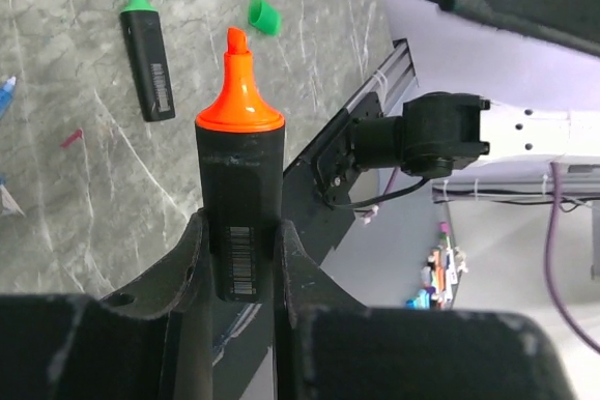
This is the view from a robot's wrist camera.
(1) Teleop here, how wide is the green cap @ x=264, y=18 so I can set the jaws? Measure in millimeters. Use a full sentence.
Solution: Width-wise, the green cap @ x=264, y=18 comes in at 35 mm.
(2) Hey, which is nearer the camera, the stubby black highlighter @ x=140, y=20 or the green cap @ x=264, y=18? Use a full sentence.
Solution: Between the stubby black highlighter @ x=140, y=20 and the green cap @ x=264, y=18, the lens is nearest to the stubby black highlighter.
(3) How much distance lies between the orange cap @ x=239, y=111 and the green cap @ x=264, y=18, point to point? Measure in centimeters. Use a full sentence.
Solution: As the crow flies, the orange cap @ x=239, y=111 to the green cap @ x=264, y=18 is 29.0 cm.
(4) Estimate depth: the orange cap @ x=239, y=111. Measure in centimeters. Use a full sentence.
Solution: Seen from the camera, the orange cap @ x=239, y=111 lies at a depth of 11.6 cm.
